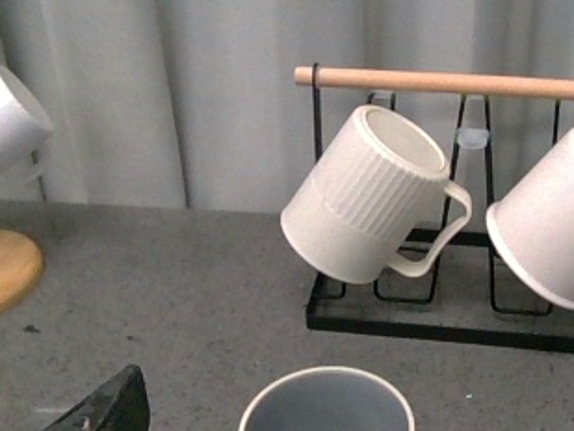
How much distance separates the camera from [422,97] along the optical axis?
54.0 centimetres

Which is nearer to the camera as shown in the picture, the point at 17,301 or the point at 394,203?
the point at 394,203

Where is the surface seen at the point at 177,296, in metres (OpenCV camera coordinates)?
(-0.085, 0.064, 0.598)

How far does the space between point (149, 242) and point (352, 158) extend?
26.8 cm

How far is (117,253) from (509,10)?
39.0 centimetres

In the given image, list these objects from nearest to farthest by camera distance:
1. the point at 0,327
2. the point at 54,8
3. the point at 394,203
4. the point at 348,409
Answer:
the point at 348,409
the point at 394,203
the point at 0,327
the point at 54,8

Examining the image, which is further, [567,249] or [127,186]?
[127,186]

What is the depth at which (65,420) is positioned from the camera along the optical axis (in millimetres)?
88

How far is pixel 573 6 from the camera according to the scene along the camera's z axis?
1.889 feet

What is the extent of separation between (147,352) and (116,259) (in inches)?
5.20

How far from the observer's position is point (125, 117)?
2.217 ft

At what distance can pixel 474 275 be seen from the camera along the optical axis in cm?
58.9

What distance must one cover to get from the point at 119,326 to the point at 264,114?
216mm

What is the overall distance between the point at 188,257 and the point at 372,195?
233 mm

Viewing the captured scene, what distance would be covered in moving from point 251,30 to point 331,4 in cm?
7.0

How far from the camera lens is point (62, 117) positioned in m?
0.695

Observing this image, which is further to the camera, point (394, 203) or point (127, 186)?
point (127, 186)

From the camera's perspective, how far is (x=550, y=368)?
49.4cm

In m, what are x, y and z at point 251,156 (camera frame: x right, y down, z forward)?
(-0.030, -0.053, 0.681)

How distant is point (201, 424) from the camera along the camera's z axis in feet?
1.573

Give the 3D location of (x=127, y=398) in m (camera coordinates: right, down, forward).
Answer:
(-0.019, 0.022, 0.094)

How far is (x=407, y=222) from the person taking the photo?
48.2cm

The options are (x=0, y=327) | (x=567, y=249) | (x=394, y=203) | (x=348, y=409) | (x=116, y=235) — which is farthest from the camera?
(x=116, y=235)
